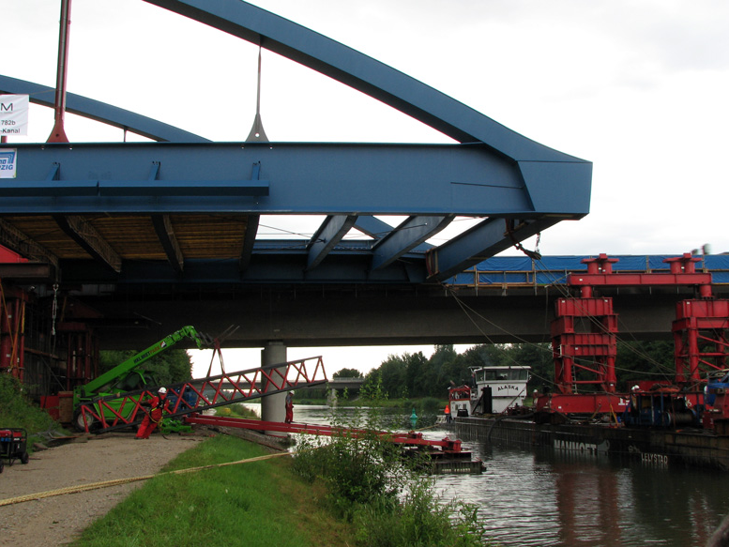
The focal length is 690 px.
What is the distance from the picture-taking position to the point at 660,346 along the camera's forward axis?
66.6 m

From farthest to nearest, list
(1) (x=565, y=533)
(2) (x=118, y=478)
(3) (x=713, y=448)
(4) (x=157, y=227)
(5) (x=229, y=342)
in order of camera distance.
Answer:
(5) (x=229, y=342)
(3) (x=713, y=448)
(4) (x=157, y=227)
(1) (x=565, y=533)
(2) (x=118, y=478)

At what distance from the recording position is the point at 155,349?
22.1 m

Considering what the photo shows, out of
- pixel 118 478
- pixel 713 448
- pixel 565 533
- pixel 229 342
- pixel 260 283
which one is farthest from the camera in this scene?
pixel 229 342

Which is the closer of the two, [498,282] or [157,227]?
[157,227]

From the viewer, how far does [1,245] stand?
19.3 metres

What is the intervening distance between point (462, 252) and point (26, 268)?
13.2 meters

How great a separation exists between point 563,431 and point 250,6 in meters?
24.9

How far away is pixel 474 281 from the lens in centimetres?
2854

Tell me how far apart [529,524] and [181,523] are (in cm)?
916

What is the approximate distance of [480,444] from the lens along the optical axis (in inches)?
1580

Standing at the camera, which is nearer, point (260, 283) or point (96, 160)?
point (96, 160)

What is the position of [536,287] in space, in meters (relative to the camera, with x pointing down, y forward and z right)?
(0.60, 29.22, 7.32)

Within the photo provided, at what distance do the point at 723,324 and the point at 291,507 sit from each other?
2340 centimetres

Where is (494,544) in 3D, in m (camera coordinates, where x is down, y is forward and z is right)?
(4.77, 12.07, 2.30)

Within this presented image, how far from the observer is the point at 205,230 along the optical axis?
64.8 feet

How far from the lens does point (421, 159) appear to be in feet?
54.5

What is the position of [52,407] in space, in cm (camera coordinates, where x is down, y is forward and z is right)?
(429, 2194, -999)

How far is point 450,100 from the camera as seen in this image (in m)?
15.8

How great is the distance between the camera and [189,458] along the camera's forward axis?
13.5 m

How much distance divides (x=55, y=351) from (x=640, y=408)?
23.1m

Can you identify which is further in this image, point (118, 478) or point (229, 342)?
point (229, 342)

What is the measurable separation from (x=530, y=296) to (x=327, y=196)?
53.0 ft
